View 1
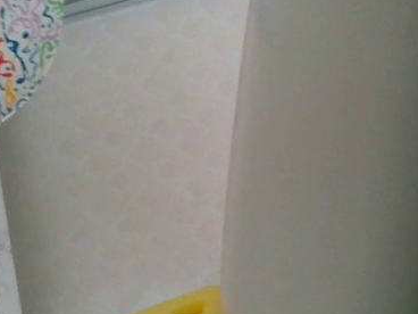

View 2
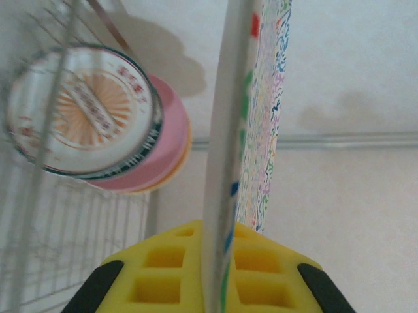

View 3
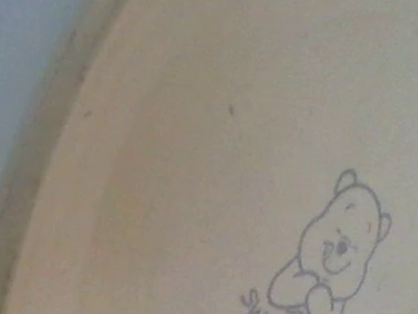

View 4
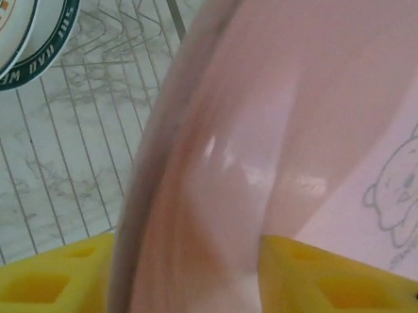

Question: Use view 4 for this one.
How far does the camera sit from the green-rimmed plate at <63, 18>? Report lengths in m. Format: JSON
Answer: {"value_m": 0.273}

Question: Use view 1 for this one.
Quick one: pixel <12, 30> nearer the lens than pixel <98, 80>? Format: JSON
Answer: {"value": true}

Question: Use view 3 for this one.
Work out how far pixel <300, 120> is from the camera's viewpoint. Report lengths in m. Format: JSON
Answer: {"value_m": 0.129}

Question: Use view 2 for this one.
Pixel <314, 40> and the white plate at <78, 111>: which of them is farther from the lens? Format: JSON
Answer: {"value": "pixel <314, 40>"}

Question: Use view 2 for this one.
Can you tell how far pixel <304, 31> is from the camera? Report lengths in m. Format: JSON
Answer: {"value_m": 0.417}

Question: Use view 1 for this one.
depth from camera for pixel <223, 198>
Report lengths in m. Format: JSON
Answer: {"value_m": 0.642}

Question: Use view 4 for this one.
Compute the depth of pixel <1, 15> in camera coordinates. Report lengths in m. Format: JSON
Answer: {"value_m": 0.262}

